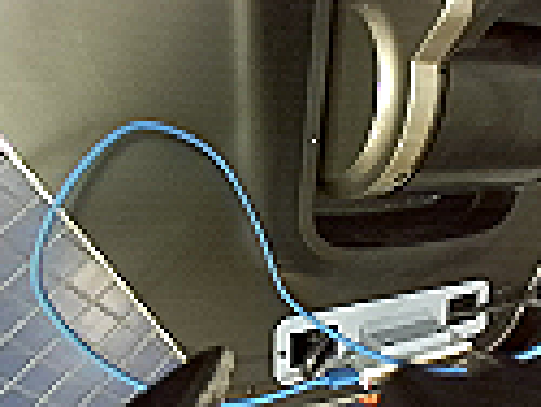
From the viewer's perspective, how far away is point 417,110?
0.609 feet

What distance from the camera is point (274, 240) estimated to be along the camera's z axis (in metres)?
0.262

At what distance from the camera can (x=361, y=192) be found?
221mm

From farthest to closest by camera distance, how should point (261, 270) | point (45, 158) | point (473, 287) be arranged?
point (473, 287)
point (261, 270)
point (45, 158)

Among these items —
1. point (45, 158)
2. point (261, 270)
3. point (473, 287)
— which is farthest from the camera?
point (473, 287)

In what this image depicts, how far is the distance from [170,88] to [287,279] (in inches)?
5.77

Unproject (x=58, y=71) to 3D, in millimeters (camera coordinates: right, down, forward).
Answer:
(-112, -70, 209)

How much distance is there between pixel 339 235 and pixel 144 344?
0.449 meters

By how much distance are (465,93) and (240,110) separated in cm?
12.8

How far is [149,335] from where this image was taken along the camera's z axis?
0.601 meters

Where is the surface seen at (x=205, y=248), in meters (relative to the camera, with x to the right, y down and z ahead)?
(-0.042, 0.029, 0.250)

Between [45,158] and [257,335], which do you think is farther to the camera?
[257,335]

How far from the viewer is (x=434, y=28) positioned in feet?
0.565

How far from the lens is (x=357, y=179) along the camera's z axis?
21.7 centimetres

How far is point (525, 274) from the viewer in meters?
0.381

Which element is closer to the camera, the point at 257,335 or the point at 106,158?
the point at 106,158

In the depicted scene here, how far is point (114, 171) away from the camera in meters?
0.222

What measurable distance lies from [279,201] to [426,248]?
12.4cm

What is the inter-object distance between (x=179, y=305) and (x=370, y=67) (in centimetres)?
18.0

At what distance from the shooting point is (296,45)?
8.82 inches

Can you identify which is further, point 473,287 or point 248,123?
point 473,287

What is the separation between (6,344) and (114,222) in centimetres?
43.8

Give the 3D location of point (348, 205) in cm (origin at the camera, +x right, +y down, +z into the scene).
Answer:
(6.7, 0.2, 33.1)
